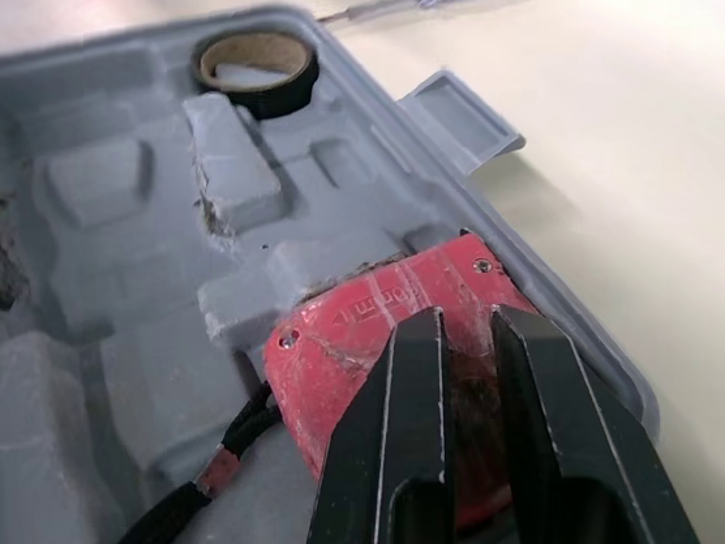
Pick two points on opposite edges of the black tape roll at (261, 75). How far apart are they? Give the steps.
True span ~ 3.9 cm
Edges: (194, 75), (318, 75)
Apparent span = 318 - 194 = 124 px
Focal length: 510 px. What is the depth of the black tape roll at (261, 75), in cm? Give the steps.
Distance from the camera = focal length * true span / apparent span = 510 * 3.9 / 124 = 16.0 cm
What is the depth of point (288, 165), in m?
0.151
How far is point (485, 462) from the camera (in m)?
0.087
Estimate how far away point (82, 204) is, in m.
0.138
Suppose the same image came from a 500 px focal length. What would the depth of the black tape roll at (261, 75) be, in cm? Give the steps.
Distance from the camera = focal length * true span / apparent span = 500 * 3.9 / 124 = 15.7 cm
